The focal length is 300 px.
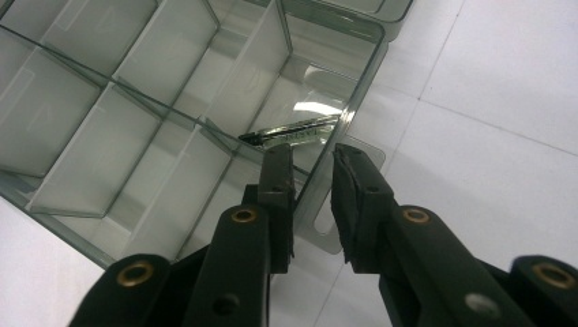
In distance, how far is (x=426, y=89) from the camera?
0.147m

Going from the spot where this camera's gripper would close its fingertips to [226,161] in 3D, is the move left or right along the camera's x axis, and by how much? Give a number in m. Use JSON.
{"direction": "left", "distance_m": 0.040}

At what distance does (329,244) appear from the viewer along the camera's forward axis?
93mm

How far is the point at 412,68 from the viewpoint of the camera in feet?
0.495

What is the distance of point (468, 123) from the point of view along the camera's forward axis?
14.0 cm

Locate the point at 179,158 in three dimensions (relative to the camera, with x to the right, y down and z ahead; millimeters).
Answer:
(-42, -2, 113)

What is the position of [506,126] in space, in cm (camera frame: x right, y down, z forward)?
(10.2, -1.7, 13.7)

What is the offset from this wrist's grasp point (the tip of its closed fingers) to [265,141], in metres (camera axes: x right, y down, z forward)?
(-0.020, -0.018, 0.037)

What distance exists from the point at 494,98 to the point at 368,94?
0.059 metres

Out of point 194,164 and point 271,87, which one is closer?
point 194,164

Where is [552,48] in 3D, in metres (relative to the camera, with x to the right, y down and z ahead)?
(0.128, -0.055, 0.142)

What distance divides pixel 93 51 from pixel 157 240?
116mm

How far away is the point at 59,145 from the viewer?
0.168 meters

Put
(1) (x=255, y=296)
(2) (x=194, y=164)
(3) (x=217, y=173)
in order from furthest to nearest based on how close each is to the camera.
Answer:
(3) (x=217, y=173) → (2) (x=194, y=164) → (1) (x=255, y=296)

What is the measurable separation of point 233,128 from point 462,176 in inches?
4.26

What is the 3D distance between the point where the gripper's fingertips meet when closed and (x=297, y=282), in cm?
5.3

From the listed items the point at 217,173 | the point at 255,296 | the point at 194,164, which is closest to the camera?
the point at 255,296

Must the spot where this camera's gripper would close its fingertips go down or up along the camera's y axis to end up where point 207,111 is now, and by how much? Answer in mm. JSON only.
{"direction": "up", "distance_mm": 27}

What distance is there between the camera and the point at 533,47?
5.66 inches

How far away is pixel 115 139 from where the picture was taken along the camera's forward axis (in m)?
0.143

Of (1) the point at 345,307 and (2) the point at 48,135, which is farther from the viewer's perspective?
(2) the point at 48,135

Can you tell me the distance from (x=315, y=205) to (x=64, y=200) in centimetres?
11.5

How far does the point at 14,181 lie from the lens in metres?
0.145

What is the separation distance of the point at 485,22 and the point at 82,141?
7.94 inches

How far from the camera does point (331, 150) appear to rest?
0.305 feet

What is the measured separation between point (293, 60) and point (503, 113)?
4.17 inches
